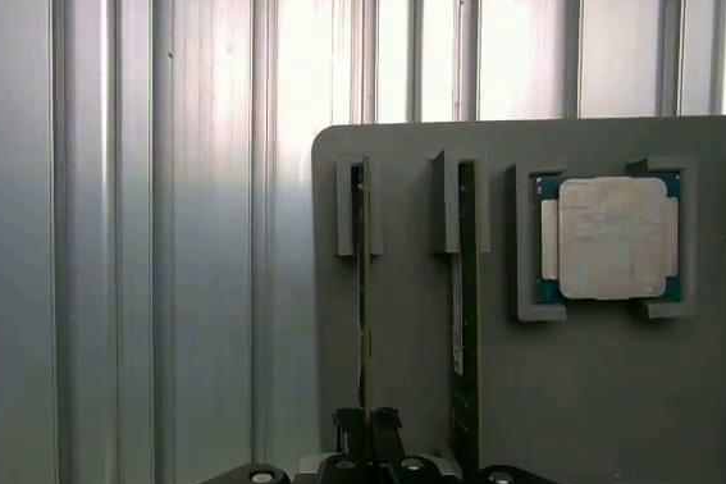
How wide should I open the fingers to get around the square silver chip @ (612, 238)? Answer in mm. Something like 40 millimeters.
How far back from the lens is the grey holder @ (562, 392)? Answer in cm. About 19.2 centimeters from the camera.
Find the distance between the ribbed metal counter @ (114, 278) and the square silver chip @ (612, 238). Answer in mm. Close to 189 millimeters.
